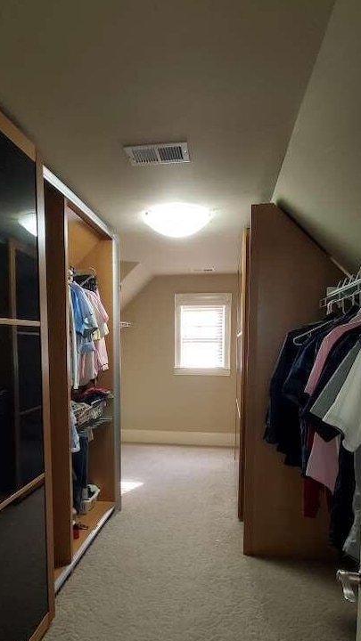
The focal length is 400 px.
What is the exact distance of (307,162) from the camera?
1936 millimetres

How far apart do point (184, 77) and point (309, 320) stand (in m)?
1.52

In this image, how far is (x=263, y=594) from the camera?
2.05m

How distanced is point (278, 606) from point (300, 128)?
2.30 m

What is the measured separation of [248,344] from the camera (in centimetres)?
259

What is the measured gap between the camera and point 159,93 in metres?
1.61

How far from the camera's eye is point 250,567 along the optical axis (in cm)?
232

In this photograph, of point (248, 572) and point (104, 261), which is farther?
point (104, 261)

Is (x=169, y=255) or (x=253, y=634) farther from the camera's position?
(x=169, y=255)

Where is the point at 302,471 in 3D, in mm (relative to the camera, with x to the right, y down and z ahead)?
(578, 726, 1826)

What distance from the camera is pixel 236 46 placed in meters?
1.39

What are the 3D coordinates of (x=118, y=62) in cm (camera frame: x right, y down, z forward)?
(-21, -83, 145)

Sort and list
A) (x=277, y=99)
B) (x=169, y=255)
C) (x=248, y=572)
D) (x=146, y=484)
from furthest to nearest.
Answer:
1. (x=169, y=255)
2. (x=146, y=484)
3. (x=248, y=572)
4. (x=277, y=99)

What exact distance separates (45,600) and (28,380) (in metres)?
1.09

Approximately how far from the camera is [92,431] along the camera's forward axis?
297 cm

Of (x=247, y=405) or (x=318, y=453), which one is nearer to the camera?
(x=318, y=453)

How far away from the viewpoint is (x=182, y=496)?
3.49 m

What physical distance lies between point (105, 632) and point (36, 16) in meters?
2.41

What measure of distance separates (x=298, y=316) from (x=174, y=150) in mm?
1202

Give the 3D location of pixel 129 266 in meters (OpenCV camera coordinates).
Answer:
(-0.57, -0.56, 4.59)

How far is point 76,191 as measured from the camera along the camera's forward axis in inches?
98.6

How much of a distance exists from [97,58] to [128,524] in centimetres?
284

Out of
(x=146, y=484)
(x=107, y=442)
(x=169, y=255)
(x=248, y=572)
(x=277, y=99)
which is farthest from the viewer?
(x=169, y=255)
